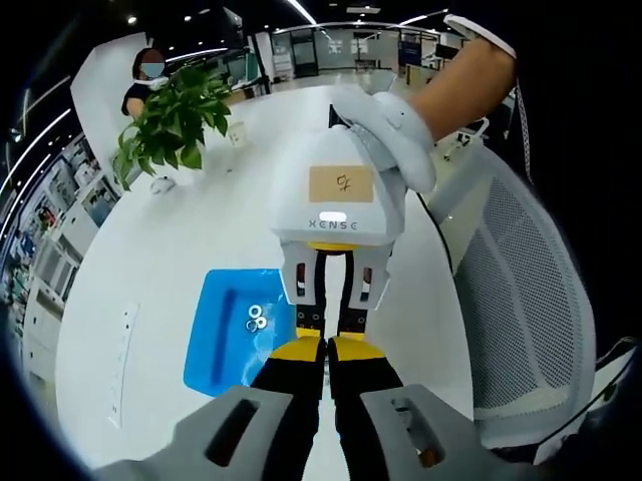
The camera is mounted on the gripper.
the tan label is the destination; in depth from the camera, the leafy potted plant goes closer
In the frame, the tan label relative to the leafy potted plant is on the right.
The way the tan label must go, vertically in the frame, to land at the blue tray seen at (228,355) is down.
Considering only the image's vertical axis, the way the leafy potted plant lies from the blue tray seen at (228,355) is up.
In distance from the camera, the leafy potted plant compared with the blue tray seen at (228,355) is farther.
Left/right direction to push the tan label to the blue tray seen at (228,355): left.
